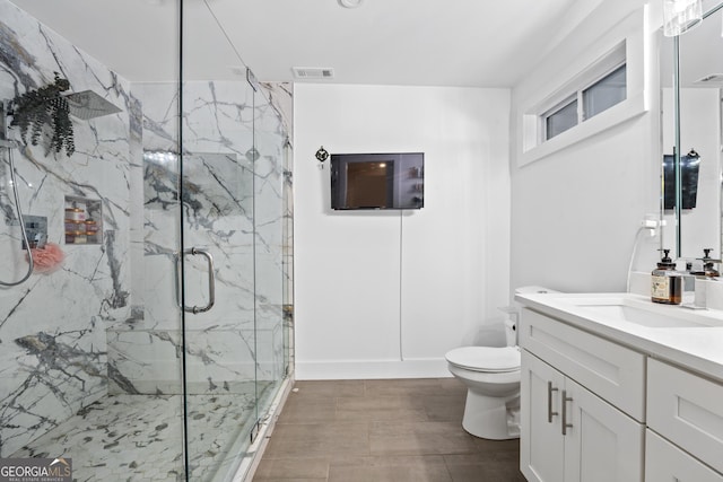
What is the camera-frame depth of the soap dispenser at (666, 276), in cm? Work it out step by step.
Opposite edges: (667, 249), (666, 304)
True span parallel to the image plane ≈ 21.4 cm
Span in pixels = √((667 - 666)² + (304 - 249)²) = 55 px
Focal length ≈ 340 px
Depth = focal length · true span / span in pixels = 340 · 21.4 / 55 = 132.3 cm
